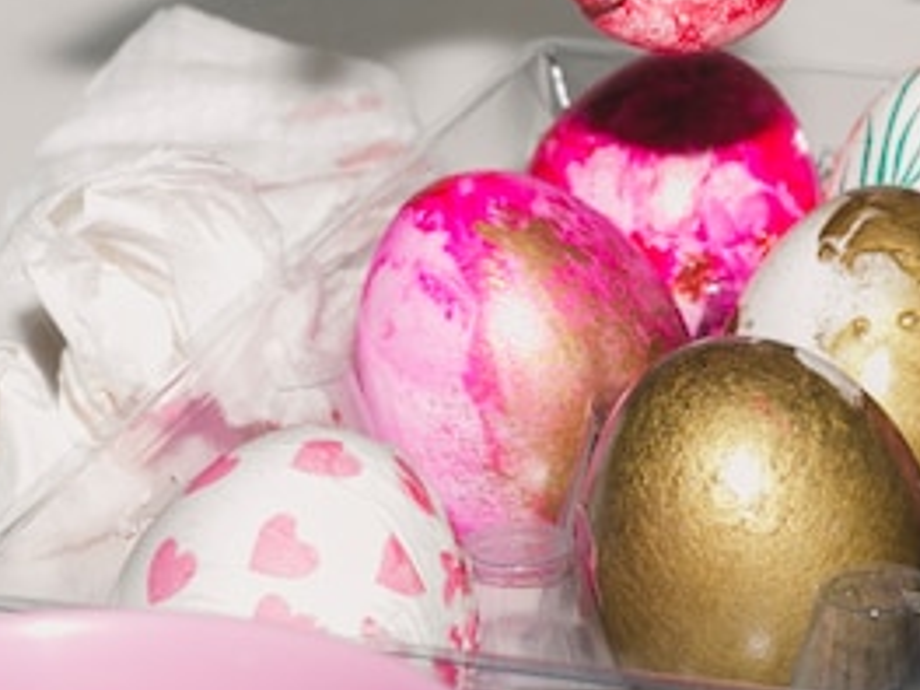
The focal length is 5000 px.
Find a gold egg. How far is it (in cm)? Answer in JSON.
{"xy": [743, 506], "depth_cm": 62.0}
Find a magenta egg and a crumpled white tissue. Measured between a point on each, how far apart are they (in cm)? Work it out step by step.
Magenta egg: at (501, 352), depth ≈ 66.9 cm
Crumpled white tissue: at (152, 232), depth ≈ 72.6 cm
Offset in the image plane ≈ 5.7 cm
Depth offset = 72.6 − 66.9 = 5.7 cm
Straight-line distance = √(offset in the image plane² + depth offset²) = √(5.7² + 5.7²) = 8.1 cm
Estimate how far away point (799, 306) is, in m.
0.671
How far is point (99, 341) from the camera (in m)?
0.716
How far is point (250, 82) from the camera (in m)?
0.807
